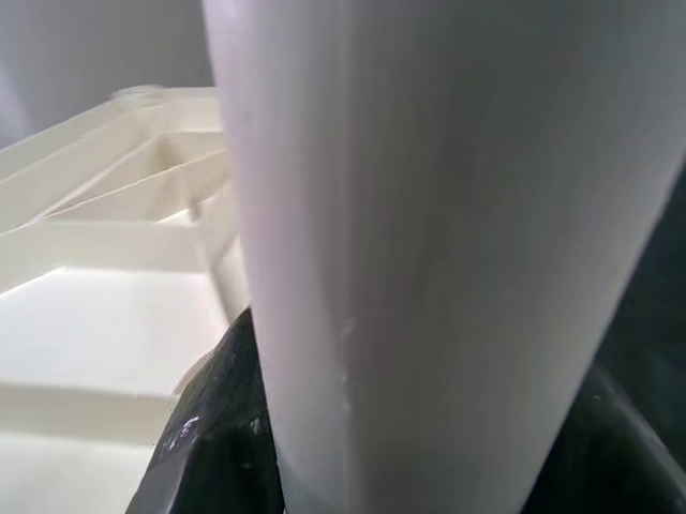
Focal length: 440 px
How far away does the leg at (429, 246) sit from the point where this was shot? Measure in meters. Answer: 0.047
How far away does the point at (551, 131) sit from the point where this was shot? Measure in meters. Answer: 0.044
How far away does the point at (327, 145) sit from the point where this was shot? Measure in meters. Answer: 0.045
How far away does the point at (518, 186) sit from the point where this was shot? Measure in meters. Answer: 0.045
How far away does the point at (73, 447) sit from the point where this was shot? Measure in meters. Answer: 0.168
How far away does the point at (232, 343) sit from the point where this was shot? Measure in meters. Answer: 0.067
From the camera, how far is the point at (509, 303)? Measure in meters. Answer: 0.052
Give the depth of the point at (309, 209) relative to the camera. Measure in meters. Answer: 0.049
